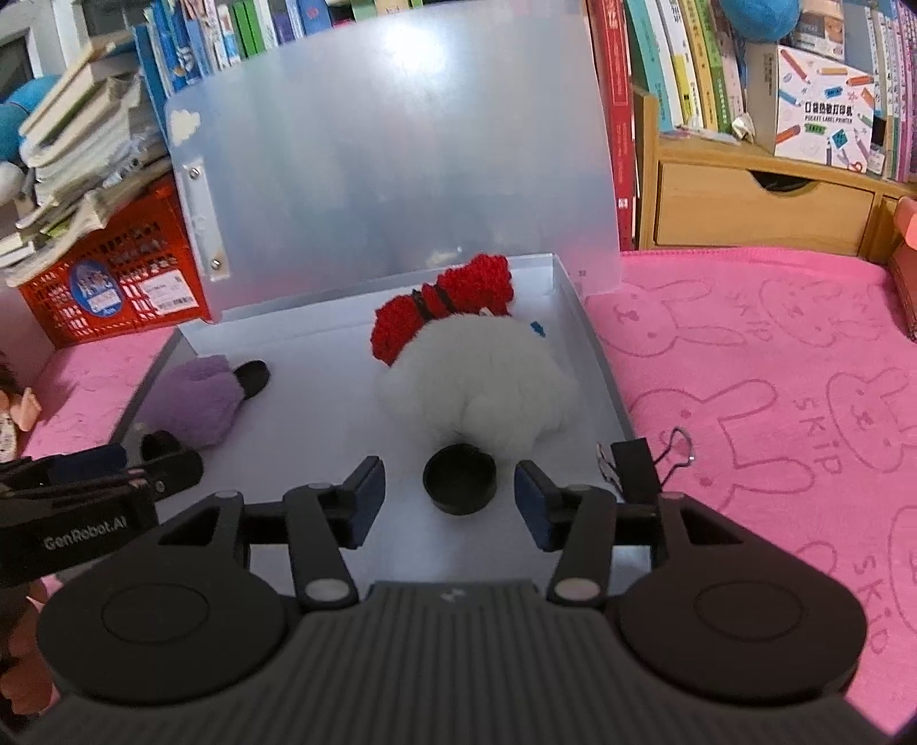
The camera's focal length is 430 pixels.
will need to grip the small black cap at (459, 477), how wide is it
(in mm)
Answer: 33
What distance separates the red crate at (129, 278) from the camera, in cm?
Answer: 33
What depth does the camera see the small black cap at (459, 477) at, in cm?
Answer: 19
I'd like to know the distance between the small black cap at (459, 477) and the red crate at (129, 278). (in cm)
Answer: 39
